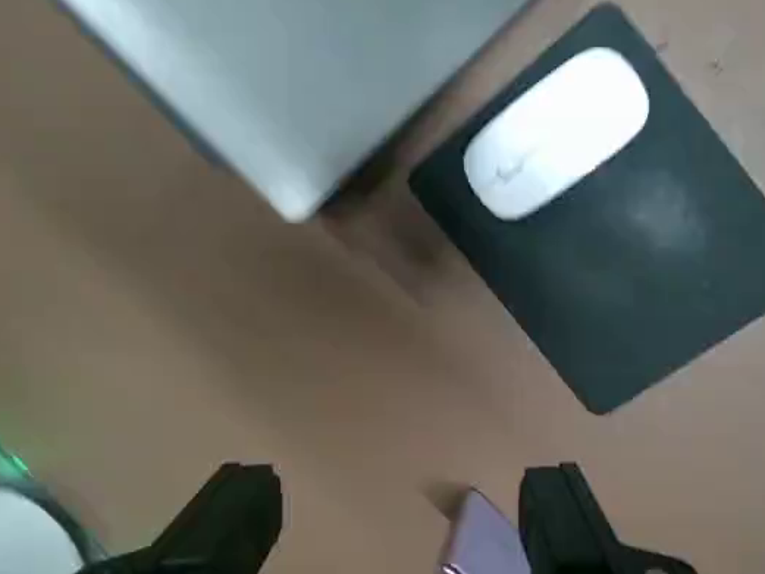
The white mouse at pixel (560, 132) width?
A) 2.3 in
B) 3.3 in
A
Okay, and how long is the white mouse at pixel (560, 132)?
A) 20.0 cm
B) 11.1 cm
B
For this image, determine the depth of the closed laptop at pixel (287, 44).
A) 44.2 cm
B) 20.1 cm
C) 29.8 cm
C
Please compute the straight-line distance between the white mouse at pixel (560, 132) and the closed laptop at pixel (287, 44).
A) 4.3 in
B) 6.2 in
B
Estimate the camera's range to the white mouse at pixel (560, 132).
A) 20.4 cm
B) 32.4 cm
B
